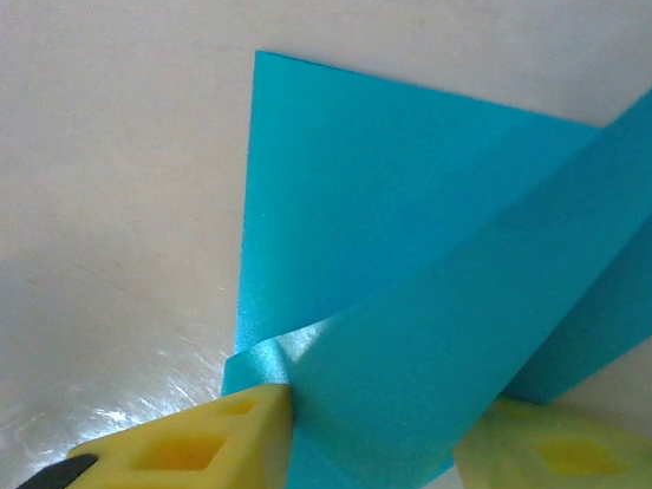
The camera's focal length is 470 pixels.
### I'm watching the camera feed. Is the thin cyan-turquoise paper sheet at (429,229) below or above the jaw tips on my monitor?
above

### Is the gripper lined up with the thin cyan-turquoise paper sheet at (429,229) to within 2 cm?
no

